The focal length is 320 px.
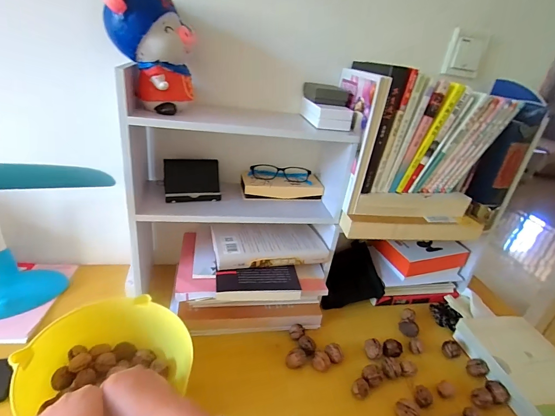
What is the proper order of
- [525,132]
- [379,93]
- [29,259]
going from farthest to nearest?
1. [29,259]
2. [525,132]
3. [379,93]

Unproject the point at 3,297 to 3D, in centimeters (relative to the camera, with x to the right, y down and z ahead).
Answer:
(-51.1, 16.8, 59.9)

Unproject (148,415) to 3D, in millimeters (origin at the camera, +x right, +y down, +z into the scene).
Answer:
(-134, 217, 335)

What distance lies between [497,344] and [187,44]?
2.666ft

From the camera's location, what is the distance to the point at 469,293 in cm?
78.0

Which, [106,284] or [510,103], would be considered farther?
[106,284]

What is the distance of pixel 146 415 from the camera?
335mm

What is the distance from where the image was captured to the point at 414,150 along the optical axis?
1.905ft

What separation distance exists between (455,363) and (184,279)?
561 millimetres

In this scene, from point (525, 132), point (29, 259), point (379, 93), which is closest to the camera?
point (379, 93)

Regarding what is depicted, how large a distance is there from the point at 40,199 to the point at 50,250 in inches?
4.85

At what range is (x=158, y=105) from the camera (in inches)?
19.68

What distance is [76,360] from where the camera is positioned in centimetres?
47.8

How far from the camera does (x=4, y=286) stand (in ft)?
1.996

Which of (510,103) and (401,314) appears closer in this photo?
(510,103)

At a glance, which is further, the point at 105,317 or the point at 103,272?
the point at 103,272

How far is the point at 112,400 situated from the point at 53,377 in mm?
191

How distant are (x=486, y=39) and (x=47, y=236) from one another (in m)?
1.025

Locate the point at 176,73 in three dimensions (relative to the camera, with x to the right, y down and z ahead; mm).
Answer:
(-155, -207, 490)

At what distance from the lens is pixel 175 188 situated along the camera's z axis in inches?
23.65

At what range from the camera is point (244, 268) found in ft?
1.938

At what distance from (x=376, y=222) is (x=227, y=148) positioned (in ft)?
1.177

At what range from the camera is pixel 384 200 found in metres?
0.602
